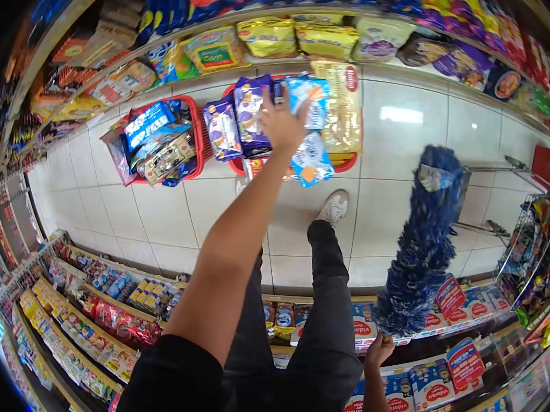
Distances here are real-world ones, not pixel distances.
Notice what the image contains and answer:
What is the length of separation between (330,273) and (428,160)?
16.64 inches

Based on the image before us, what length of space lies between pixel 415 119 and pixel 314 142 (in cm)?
54.3

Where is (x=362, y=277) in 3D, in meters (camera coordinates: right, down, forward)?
(0.457, 0.382, 1.011)

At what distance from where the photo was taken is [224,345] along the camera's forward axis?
6.91 inches

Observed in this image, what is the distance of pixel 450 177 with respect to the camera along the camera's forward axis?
266 millimetres

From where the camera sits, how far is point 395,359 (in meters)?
0.93

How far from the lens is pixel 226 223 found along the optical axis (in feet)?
0.90

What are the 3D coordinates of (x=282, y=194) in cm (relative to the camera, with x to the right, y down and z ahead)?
(3.1, -5.1, 90.3)

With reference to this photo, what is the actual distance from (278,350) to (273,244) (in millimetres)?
511

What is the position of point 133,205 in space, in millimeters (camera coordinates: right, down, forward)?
(-891, -5, 1120)

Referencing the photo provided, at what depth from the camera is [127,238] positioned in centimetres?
120.3

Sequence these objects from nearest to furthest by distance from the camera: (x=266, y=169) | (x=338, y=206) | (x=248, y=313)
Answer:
1. (x=266, y=169)
2. (x=248, y=313)
3. (x=338, y=206)

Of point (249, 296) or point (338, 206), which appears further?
point (338, 206)

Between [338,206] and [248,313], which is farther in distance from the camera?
[338,206]

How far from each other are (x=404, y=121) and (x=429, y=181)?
53.5cm

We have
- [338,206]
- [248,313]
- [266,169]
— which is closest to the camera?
[266,169]

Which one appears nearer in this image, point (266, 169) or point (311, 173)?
point (266, 169)

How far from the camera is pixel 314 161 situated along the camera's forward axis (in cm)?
46.2

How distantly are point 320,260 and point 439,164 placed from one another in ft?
1.61

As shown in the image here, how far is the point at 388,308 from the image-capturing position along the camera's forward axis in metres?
0.36

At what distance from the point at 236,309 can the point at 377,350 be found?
420 mm

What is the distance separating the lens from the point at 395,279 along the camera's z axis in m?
0.36

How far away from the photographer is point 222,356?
0.17 metres
